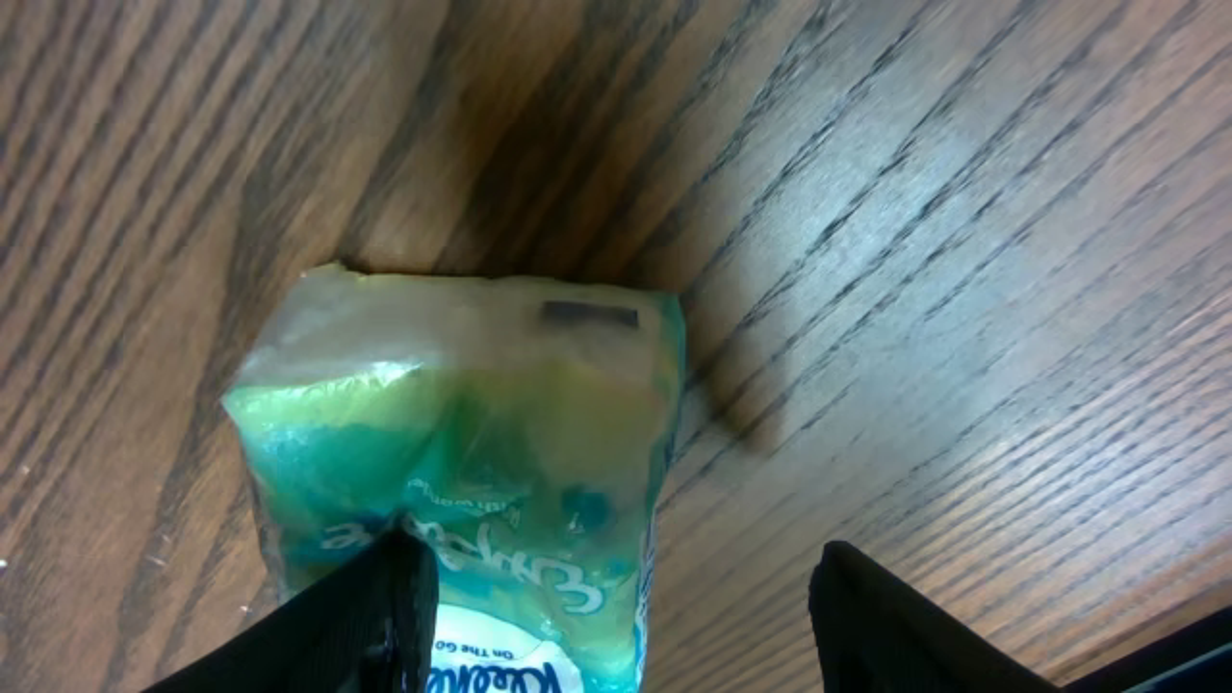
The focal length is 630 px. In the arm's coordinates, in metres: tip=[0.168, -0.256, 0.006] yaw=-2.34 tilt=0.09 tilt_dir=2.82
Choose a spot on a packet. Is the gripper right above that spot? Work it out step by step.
Packet: at (451, 405)
Where the gripper would land: (611, 569)
Offset right in the picture ≈ -0.019 m
Offset up in the picture ≈ 0.034 m
Picture right, in the arm's axes = (cos(yaw), sin(yaw)) = (cos(-2.34), sin(-2.34)) = (-0.696, -0.718)
Picture up, in the arm's axes = (-sin(yaw), cos(yaw)) = (0.718, -0.696)
Move = offset right × picture right + offset up × picture up = -0.019 × (-0.696, -0.718) + 0.034 × (0.718, -0.696) = (0.038, -0.010) m
Target = tip + move = (0.168, -0.256) + (0.038, -0.010) = (0.206, -0.266) m
Length of the move = √(0.038² + (-0.010)²) = 0.039 m
Lined up (within 0.02 m)? 0.039 ≥ 0.02, so no
